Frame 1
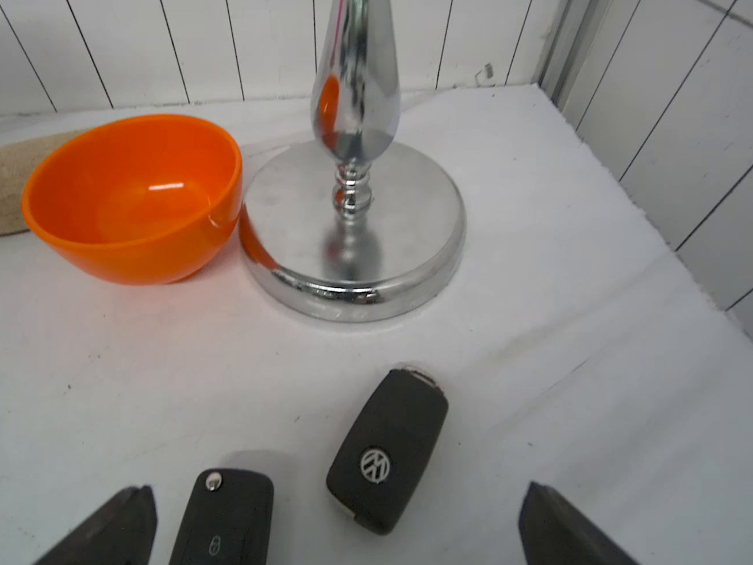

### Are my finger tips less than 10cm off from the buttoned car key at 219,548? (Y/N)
Y

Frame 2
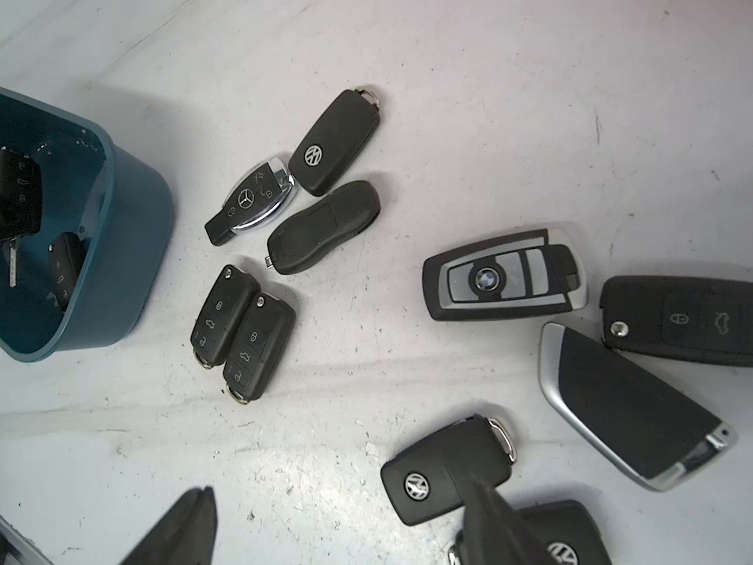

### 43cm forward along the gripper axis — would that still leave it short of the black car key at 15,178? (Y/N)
N

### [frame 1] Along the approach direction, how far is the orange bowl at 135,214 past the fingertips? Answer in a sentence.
Depth-wise, along the approach, the orange bowl at 135,214 lies in front of the fingers by 18.3cm.

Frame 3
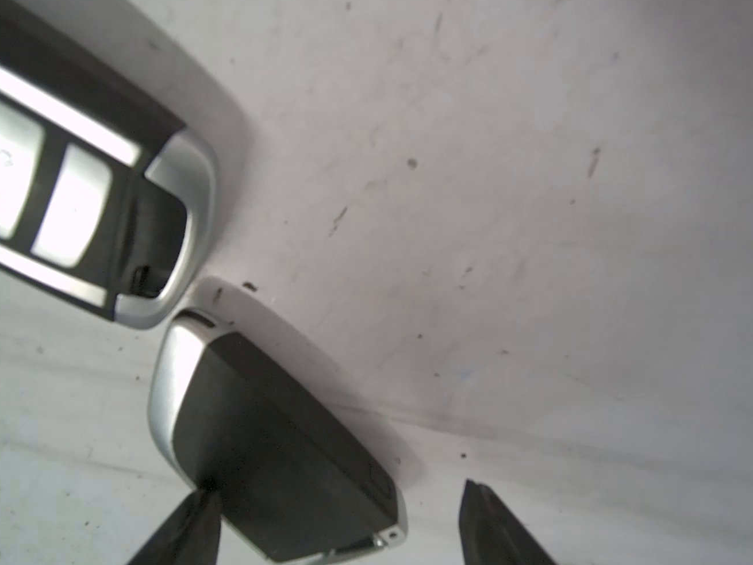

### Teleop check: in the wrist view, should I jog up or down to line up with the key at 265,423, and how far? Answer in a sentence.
The up/down offset of the key at 265,423 from the tool axis, in the gripper's frame, is 2.5cm up.

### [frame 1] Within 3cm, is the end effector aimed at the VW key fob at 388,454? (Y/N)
N

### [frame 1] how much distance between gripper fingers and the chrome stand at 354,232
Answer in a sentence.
The distance from the fingertips to the chrome stand at 354,232 is 16.9cm.

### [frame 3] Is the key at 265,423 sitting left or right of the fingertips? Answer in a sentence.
The key at 265,423 is positioned to the gripper's left.

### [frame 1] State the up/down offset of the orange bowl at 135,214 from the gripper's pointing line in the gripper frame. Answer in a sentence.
From the hand camera's perspective, the orange bowl at 135,214 is offset from the gripper centerline by 1.7cm up.

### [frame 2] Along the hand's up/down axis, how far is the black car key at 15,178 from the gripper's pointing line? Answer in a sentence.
In the gripper's own frame, the black car key at 15,178's up/down displacement from the approach line is 2.4cm up.

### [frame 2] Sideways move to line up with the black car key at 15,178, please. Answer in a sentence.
Laterally, the black car key at 15,178 lies away from the gripper tips by 26.4cm to the left.

